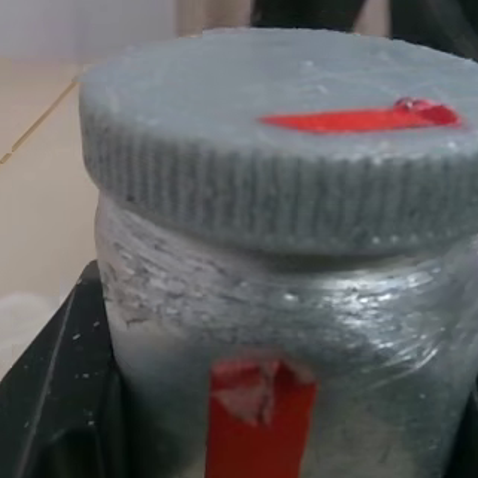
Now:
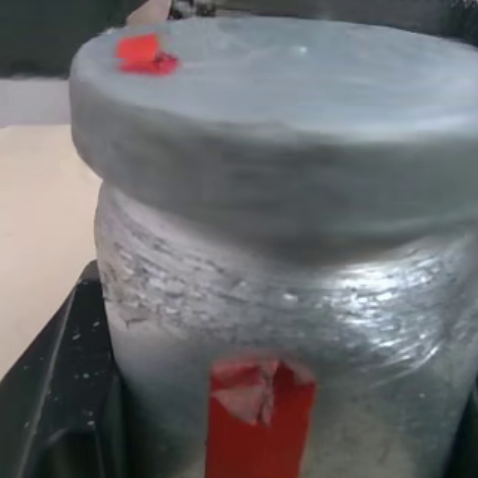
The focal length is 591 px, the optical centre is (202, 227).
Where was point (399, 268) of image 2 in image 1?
moved
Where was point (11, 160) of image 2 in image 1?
hidden
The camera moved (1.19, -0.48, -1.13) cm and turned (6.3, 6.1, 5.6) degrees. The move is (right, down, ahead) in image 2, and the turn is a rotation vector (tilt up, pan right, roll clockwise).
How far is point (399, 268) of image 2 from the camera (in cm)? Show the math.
In image 1: it moved, so can't triangulate
Estimated depth ≈ 5.4 cm
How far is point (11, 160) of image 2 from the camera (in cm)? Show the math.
In image 1: hidden, so can't triangulate
Estimated depth ≈ 54.5 cm
